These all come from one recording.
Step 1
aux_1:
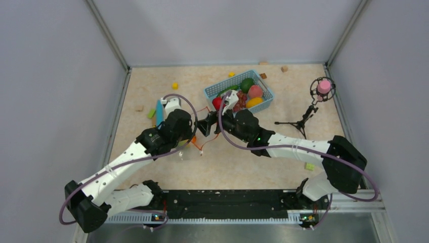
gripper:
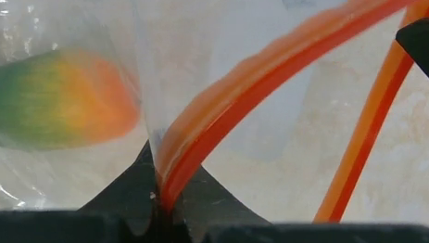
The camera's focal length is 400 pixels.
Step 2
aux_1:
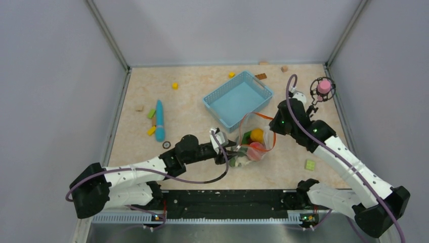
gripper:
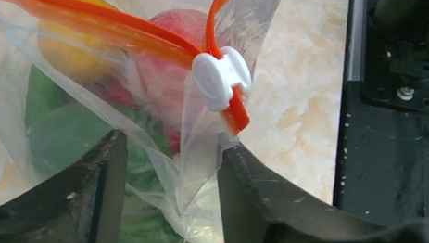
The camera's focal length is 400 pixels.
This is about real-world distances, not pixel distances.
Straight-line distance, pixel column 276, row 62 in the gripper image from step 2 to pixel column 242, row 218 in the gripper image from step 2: thirty-one centimetres.
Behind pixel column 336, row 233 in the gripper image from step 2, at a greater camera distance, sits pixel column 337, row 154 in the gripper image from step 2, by twenty-eight centimetres.
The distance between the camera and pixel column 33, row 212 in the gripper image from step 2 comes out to seven centimetres.
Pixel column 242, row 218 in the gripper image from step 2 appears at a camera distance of ten centimetres.
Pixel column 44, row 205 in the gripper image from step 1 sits twenty-nine centimetres from the camera.
